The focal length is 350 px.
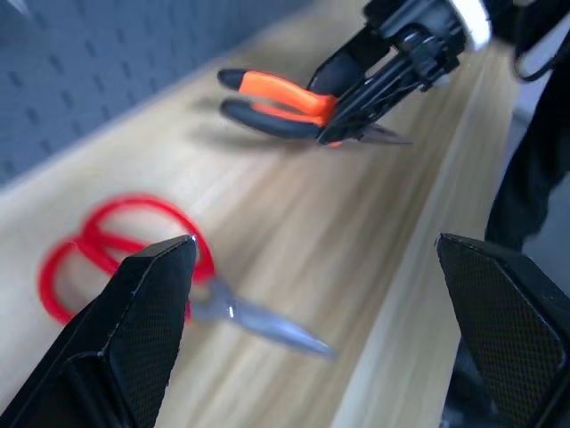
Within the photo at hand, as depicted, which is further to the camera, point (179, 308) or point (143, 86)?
point (143, 86)

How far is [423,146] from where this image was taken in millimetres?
320

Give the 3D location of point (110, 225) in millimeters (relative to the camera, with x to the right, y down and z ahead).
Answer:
(-105, 5, 212)

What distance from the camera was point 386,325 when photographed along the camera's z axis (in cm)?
21.1

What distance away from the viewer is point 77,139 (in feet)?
0.793

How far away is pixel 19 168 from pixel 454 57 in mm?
284

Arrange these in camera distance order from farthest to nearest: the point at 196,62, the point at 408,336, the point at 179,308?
1. the point at 196,62
2. the point at 408,336
3. the point at 179,308

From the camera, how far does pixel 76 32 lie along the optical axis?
0.202 metres

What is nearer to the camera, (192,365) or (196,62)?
(192,365)

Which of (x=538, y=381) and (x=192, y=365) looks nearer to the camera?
(x=538, y=381)

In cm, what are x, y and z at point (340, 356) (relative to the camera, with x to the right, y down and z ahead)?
(3.1, 7.8, 19.4)

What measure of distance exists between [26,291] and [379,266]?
0.674 feet

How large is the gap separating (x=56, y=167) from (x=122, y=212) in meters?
0.057

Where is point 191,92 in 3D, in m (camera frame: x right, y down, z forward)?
(-0.078, -0.104, 0.295)

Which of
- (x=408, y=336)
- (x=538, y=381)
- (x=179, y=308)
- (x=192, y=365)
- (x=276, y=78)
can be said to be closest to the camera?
(x=538, y=381)

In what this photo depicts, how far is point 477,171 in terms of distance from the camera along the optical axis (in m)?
0.321

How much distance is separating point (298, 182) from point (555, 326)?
0.689 ft

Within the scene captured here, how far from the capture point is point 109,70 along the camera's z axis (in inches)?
9.29

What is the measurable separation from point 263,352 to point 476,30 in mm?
225

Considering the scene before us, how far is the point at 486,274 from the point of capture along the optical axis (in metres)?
0.079

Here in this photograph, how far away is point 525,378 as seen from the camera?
6.5cm

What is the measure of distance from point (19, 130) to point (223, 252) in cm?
14.0

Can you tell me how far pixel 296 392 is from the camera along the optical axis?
0.179m
